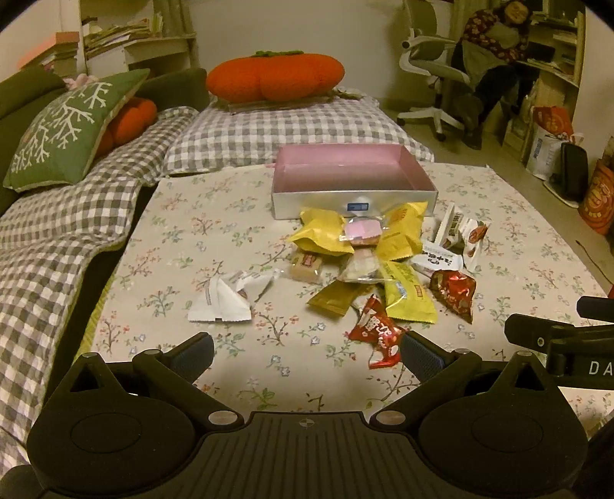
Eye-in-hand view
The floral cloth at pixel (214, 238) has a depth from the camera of 39.6 cm.
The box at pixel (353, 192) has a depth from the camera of 39.2 cm.
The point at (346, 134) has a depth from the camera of 55.4 cm.
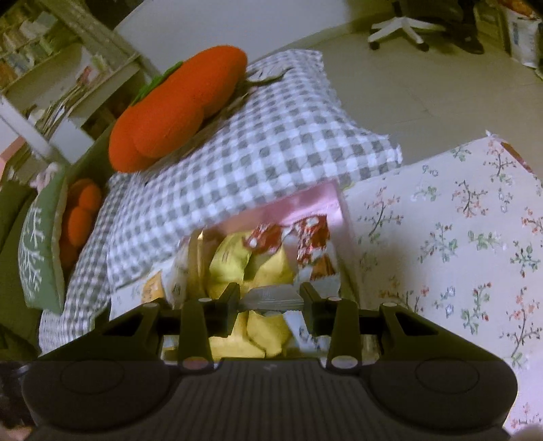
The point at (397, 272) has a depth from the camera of 23.7 cm.
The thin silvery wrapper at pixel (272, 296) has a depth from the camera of 13.0 cm.
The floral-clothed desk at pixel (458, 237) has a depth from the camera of 21.7 cm.
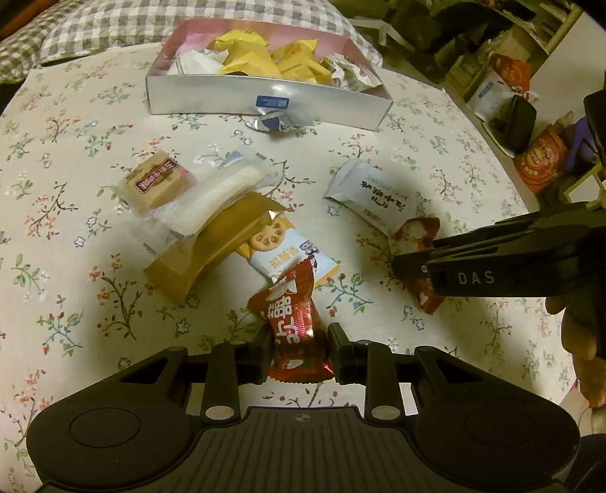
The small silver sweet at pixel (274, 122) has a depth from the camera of 23.0 cm.
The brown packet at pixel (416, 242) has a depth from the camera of 19.4 cm.
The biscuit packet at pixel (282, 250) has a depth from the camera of 18.9 cm.
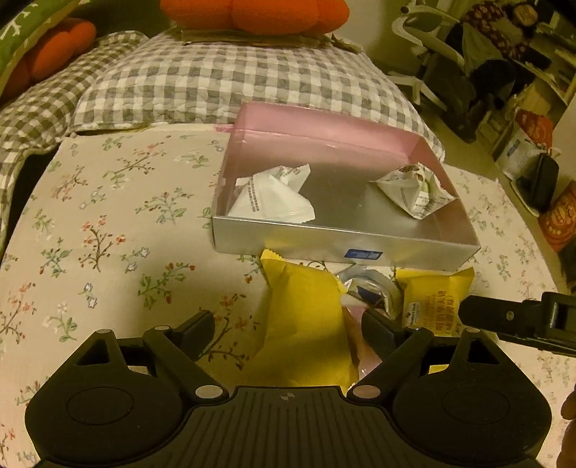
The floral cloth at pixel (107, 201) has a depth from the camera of 22.4 cm.
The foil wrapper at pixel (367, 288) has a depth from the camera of 20.6 cm.
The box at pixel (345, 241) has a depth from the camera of 20.6 cm.
